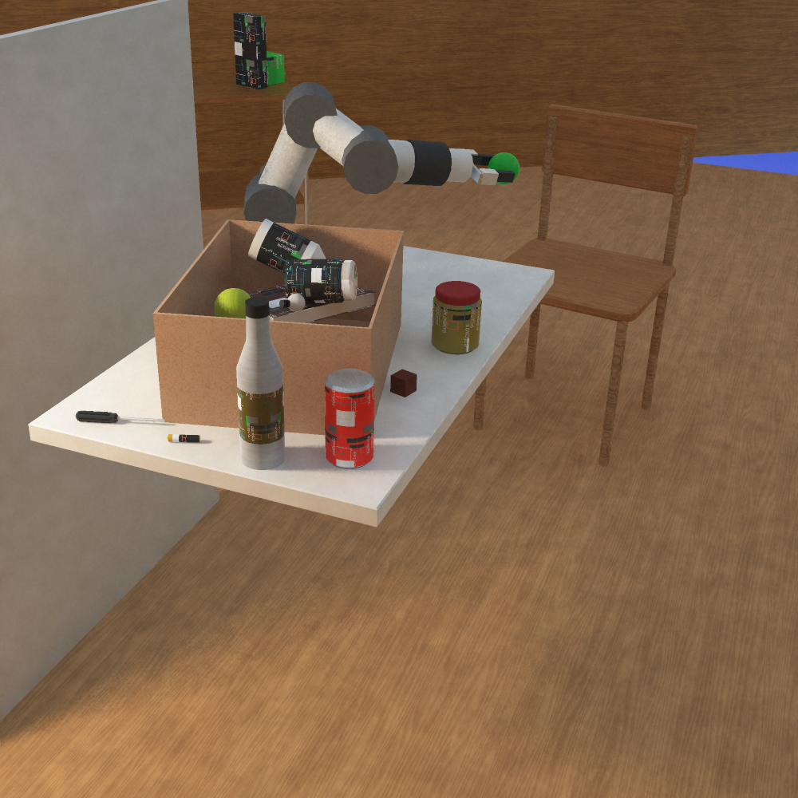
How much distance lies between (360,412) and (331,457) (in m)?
0.08

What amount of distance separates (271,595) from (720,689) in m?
0.98

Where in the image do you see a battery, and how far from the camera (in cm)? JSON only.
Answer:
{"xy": [183, 438], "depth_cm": 148.5}

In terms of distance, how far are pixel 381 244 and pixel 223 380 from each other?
1.433 feet

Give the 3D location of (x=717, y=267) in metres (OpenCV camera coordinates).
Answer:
(1.274, -0.526, 4.294)

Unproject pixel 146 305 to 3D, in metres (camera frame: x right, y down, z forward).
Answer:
(-0.528, -0.196, 2.241)

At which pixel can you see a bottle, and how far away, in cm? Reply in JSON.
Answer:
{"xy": [281, 246], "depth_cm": 171.5}

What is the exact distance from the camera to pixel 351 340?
1444 mm

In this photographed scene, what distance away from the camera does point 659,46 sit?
539.9 centimetres

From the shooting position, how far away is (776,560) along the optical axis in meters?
2.57

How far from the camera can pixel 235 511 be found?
2689mm

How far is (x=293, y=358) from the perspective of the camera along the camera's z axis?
1467mm

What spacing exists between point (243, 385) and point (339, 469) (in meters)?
0.17

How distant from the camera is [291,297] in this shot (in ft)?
5.21

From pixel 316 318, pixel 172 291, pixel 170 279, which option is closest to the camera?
pixel 172 291

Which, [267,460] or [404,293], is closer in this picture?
[267,460]

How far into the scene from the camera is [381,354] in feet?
5.18

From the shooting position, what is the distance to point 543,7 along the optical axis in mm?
5141

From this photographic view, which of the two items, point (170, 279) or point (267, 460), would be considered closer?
point (267, 460)
